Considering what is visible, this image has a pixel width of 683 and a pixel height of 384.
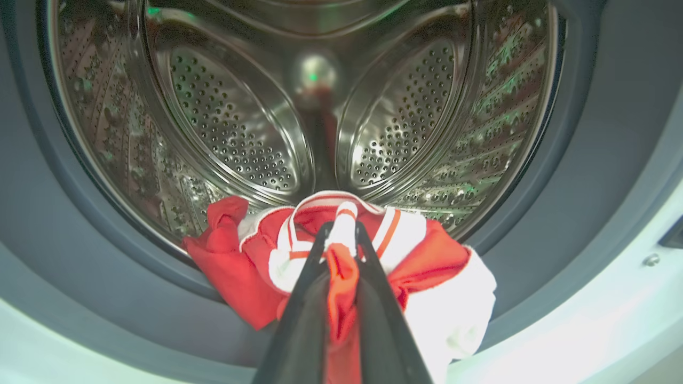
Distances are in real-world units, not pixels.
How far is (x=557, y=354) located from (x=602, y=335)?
1.17 inches

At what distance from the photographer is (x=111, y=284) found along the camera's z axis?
0.535 ft

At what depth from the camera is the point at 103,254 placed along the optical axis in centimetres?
17.0

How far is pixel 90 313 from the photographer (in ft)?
0.47

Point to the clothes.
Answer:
(235, 272)

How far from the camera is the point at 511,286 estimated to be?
142 millimetres

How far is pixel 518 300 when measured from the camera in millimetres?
135

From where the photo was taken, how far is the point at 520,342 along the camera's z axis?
157 millimetres

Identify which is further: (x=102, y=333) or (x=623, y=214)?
(x=102, y=333)

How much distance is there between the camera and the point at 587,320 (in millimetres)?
147

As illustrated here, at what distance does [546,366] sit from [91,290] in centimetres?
29.7

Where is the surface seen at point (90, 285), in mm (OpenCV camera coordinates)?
(-151, 61, 151)

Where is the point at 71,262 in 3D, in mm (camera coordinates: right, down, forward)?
(-159, 46, 146)

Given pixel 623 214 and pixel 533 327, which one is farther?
pixel 533 327

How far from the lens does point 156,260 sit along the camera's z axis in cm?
19.6

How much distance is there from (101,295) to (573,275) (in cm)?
25.7

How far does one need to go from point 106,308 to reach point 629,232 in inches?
10.64
